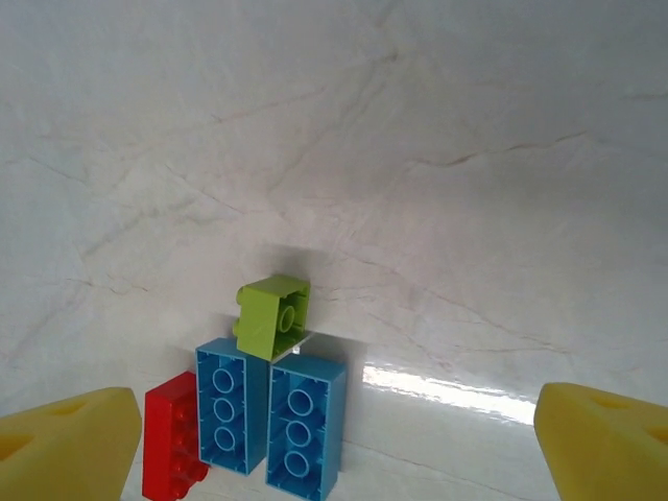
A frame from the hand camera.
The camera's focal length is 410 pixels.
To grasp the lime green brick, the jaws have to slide left.
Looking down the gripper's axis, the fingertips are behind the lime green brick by 8.1 centimeters.
